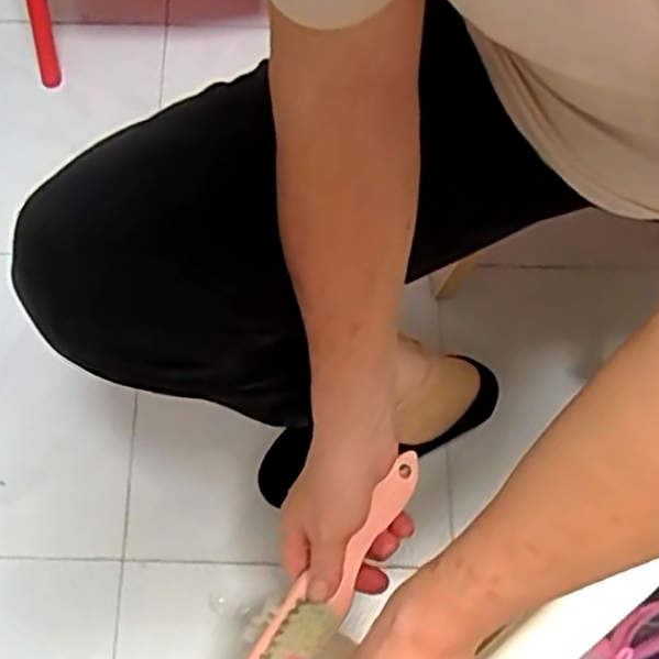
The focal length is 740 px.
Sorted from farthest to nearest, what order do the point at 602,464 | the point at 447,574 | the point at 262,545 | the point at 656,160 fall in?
the point at 262,545 > the point at 656,160 > the point at 447,574 > the point at 602,464

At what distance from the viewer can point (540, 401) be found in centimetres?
74.4

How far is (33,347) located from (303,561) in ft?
1.31

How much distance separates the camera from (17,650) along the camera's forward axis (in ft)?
2.04

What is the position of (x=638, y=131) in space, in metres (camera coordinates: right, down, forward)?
(0.141, -0.091, 0.354)

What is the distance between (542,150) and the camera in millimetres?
414

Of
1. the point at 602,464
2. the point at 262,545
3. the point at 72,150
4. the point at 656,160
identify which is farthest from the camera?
the point at 72,150

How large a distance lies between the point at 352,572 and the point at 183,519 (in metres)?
0.26

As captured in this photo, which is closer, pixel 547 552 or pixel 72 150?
pixel 547 552

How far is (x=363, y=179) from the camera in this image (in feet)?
1.17

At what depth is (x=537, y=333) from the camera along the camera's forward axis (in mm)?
762

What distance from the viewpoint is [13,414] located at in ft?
2.29

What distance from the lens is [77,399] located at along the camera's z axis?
2.329ft

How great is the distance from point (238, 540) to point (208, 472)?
0.07 meters

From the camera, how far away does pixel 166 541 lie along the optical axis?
26.42 inches

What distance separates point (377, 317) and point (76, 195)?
17.5 centimetres

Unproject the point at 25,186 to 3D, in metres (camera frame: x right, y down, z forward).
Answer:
(-0.338, -0.159, 0.798)

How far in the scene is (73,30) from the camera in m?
0.84

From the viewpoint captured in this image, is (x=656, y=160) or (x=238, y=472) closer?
(x=656, y=160)

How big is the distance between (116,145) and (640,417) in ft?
0.96

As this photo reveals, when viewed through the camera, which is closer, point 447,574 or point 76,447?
point 447,574

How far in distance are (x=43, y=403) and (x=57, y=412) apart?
0.02 m

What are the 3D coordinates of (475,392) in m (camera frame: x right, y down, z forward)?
(0.124, 0.054, 0.650)
